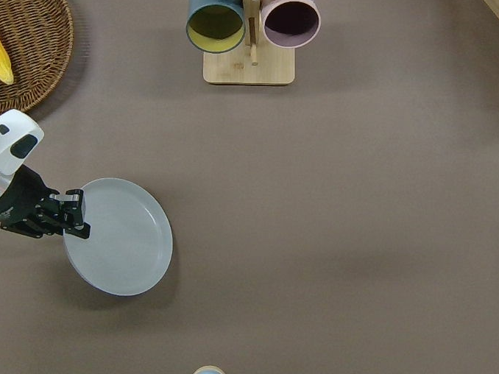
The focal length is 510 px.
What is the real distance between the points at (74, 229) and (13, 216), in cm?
11.4
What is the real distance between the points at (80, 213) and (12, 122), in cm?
15.3
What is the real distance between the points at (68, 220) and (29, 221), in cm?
5.1
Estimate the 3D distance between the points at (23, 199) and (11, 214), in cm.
2.4
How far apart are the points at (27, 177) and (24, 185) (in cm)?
1.1
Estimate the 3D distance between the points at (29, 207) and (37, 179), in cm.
3.9
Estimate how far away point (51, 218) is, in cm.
68.6
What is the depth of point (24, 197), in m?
0.631
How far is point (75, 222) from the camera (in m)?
0.713
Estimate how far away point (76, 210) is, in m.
0.686
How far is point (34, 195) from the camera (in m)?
0.642
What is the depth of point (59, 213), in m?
0.694
